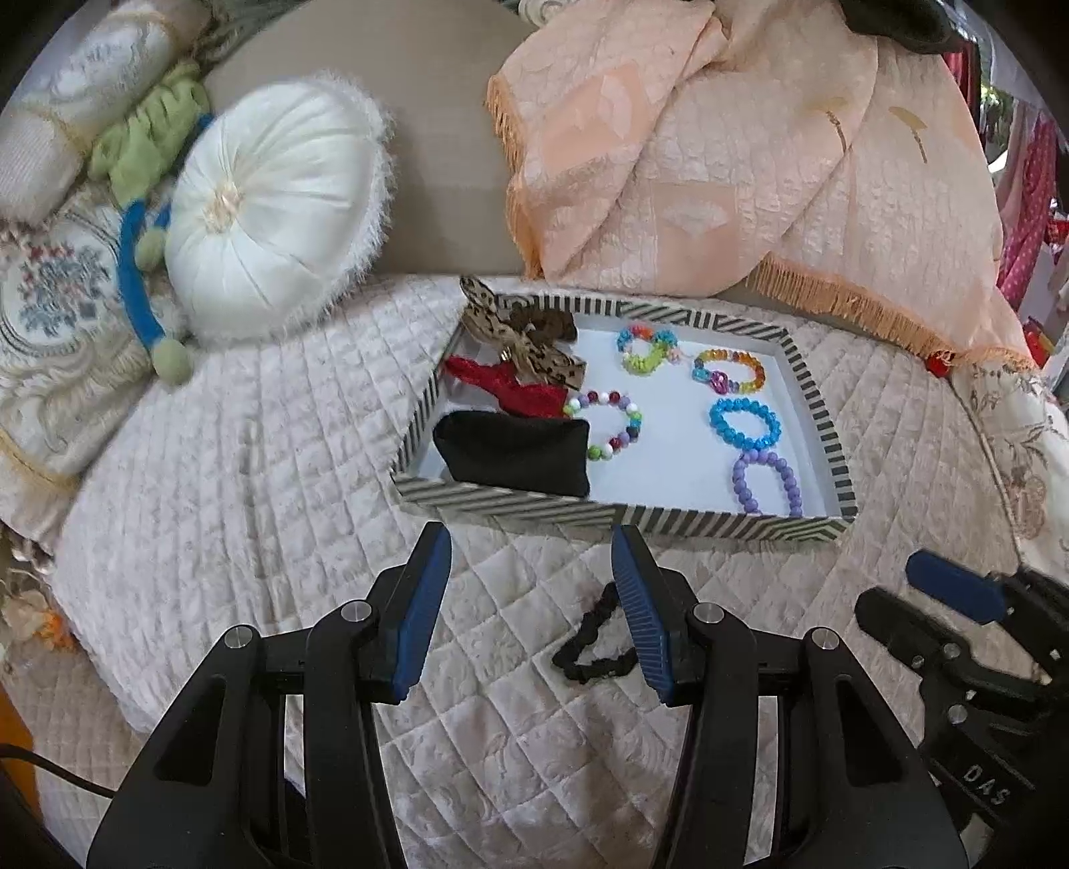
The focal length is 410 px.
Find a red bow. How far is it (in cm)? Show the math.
Location: (536, 400)
Edges: (448, 358), (563, 413)
Size in pixels = sqrt((563 - 448)^2 + (413 - 358)^2) = 127 px
Real size ≈ 10.3 cm
Depth = focal length * real size / size in pixels = 410 * 10.3 / 127 = 33.3 cm
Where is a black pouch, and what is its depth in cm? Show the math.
Location: (484, 448)
Edges: (435, 445), (587, 459)
Size in pixels = sqrt((587 - 435)^2 + (459 - 445)^2) = 153 px
Real size ≈ 9.8 cm
Depth = focal length * real size / size in pixels = 410 * 9.8 / 153 = 26.3 cm
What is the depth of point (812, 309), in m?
0.411
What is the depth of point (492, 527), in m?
0.272
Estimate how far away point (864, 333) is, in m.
0.420
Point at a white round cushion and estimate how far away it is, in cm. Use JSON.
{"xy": [280, 191], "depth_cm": 34.9}
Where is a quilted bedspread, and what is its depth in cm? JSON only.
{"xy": [242, 496], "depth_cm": 28.4}
